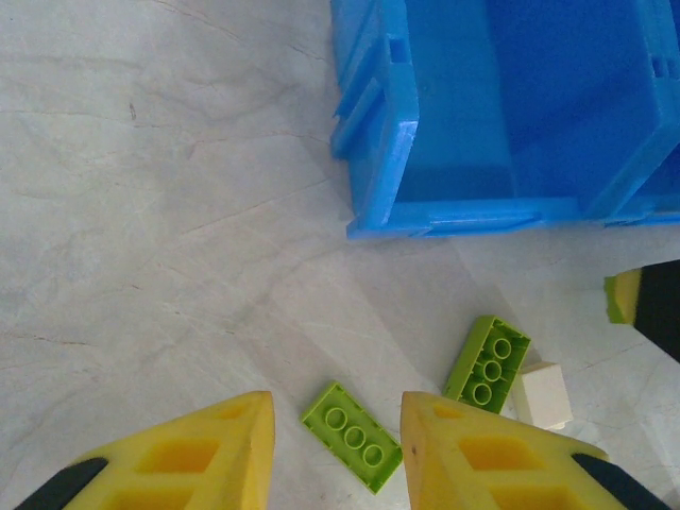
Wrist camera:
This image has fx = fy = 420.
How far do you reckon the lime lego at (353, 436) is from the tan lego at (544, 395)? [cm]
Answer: 13.3 centimeters.
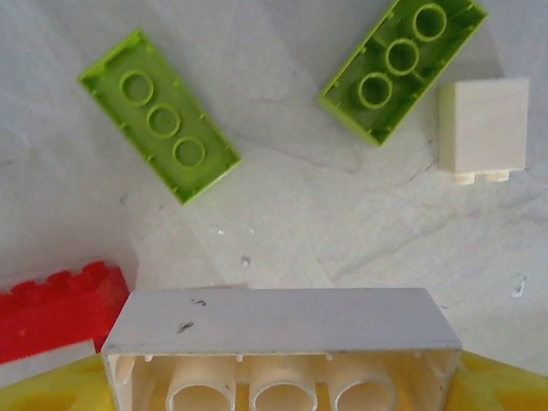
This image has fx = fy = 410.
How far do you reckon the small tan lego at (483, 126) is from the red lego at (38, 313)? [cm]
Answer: 19.2 centimeters.
